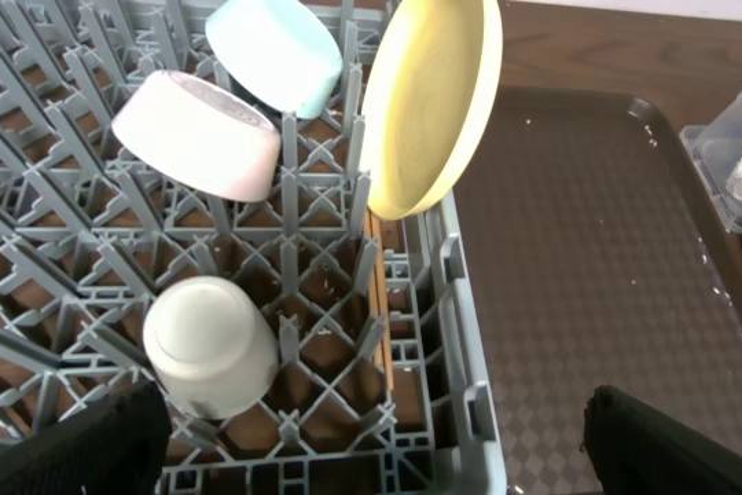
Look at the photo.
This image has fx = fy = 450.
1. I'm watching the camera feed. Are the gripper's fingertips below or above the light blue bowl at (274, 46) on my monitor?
below
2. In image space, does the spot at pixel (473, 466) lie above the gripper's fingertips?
no
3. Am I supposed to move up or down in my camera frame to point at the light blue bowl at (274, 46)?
up
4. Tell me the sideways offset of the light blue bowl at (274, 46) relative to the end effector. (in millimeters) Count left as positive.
79
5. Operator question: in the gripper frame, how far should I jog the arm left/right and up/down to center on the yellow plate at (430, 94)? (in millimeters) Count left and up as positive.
[-41, 28]
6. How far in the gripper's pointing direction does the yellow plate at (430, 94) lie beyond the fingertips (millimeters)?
289
